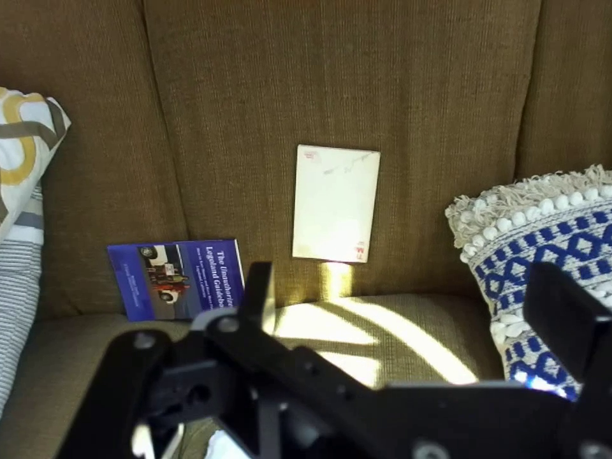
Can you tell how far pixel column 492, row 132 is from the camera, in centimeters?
67.2 cm from the camera.
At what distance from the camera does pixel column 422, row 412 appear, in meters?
Roughly 0.085 m from the viewpoint.
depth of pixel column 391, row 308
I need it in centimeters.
The depth is 73.7 cm.
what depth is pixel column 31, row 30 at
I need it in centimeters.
About 68.2 cm.
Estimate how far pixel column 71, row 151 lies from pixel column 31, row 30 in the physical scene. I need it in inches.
Roughly 7.0 in in a straight line.
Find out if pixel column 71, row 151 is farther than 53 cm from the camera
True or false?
True
